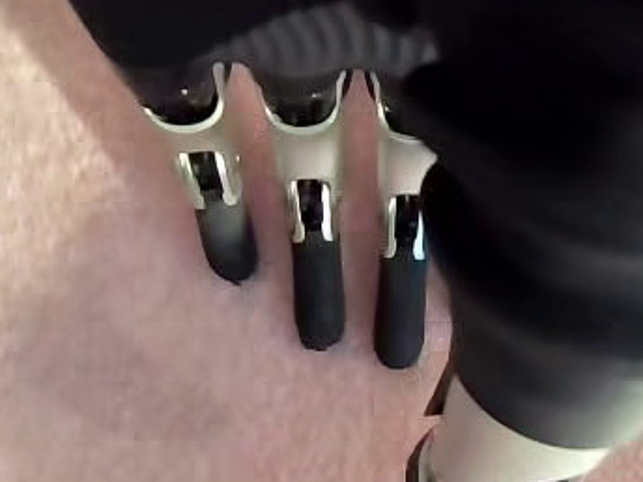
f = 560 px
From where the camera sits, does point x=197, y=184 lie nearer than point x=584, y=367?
No
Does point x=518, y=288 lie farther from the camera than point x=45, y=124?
No
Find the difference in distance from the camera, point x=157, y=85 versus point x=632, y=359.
5.1 cm
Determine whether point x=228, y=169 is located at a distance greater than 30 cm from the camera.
No
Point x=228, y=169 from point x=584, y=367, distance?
11.0 cm
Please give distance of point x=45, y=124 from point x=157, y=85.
9.6 cm
